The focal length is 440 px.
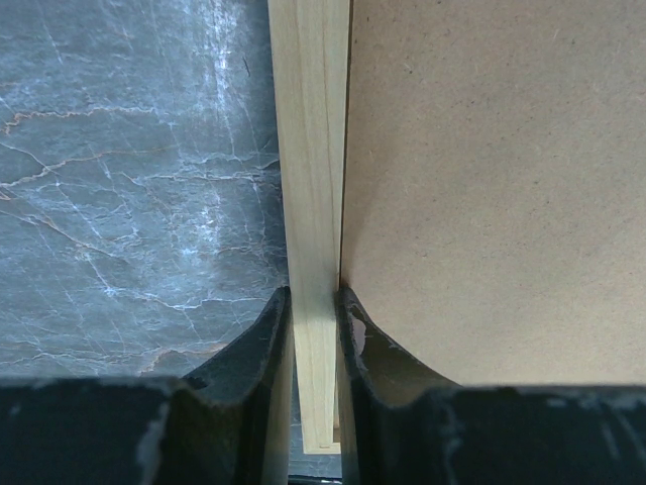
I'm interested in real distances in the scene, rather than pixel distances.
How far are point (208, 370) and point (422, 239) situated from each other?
3.24 inches

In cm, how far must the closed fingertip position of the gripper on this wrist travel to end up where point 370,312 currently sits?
2.7

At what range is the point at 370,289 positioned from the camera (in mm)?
156

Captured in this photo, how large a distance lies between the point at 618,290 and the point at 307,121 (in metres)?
0.129

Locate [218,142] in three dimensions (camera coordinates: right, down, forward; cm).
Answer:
(-2.8, -2.7, 11.9)

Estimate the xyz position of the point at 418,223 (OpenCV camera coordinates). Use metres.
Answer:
(0.029, -0.006, 0.135)

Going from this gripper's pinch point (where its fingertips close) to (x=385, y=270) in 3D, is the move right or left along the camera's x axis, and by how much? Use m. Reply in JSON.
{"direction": "right", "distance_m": 0.024}

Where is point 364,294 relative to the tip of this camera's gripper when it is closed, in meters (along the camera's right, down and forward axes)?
(0.018, 0.000, 0.009)

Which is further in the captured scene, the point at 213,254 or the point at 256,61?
the point at 213,254

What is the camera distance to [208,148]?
12.0cm

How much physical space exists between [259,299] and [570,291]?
0.114 m

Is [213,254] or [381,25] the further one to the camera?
[213,254]

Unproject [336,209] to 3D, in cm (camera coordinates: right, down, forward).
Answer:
(0.4, -0.9, 12.5)

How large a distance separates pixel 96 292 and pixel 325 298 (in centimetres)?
8.7

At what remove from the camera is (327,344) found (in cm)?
16.9

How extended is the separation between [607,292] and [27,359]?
0.796 ft

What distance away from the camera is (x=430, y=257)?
0.474ft

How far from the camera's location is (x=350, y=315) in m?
0.113

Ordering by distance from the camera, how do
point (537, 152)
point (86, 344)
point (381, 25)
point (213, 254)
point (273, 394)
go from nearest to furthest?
1. point (273, 394)
2. point (381, 25)
3. point (537, 152)
4. point (213, 254)
5. point (86, 344)

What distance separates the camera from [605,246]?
0.141m

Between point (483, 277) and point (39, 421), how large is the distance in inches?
5.60

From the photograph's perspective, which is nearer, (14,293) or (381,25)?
(381,25)

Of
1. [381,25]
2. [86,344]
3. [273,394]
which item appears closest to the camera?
[273,394]

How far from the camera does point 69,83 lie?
0.107m

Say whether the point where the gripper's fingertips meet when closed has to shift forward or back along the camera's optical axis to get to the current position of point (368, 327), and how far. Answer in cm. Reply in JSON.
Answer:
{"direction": "back", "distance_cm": 4.5}

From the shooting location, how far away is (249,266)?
15.3 cm

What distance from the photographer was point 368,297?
15.9cm
